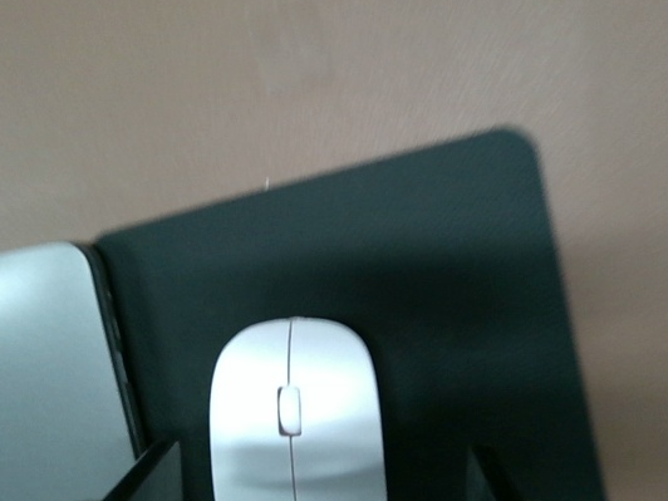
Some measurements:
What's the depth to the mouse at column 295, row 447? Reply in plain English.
Looking through the camera, the mouse at column 295, row 447 is about 0.152 m away.
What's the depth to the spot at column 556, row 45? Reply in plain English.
Looking through the camera, the spot at column 556, row 45 is about 0.151 m away.
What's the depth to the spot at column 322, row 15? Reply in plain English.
Looking through the camera, the spot at column 322, row 15 is about 0.162 m away.
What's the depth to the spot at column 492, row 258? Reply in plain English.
Looking through the camera, the spot at column 492, row 258 is about 0.158 m away.
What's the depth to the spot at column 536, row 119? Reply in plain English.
Looking through the camera, the spot at column 536, row 119 is about 0.154 m away.
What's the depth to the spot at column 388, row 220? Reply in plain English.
Looking through the camera, the spot at column 388, row 220 is about 0.162 m away.
